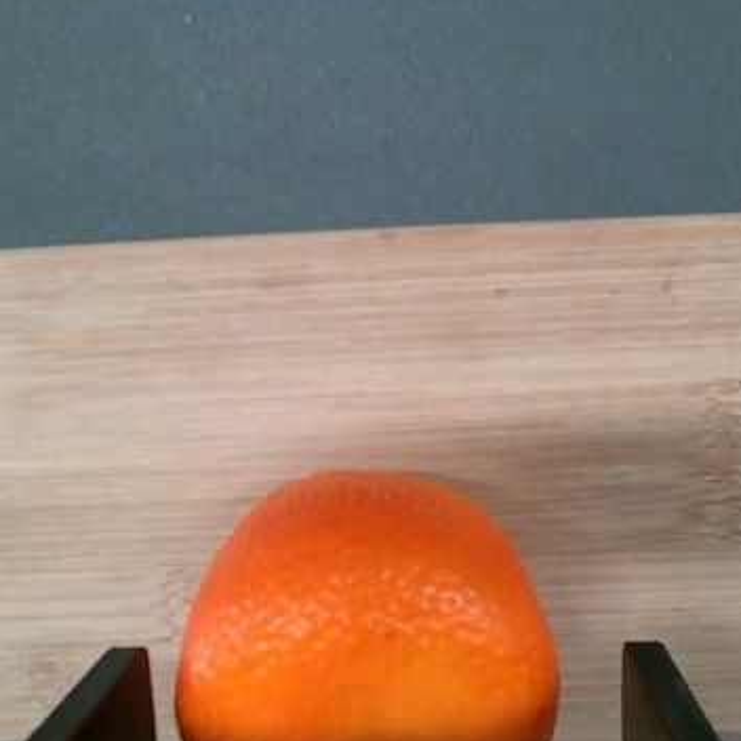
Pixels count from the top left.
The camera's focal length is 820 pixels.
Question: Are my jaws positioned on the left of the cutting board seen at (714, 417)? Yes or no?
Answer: yes

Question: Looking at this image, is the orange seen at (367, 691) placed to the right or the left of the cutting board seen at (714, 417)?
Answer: left

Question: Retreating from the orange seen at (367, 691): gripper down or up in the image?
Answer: down

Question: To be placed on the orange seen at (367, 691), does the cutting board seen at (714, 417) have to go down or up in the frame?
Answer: down

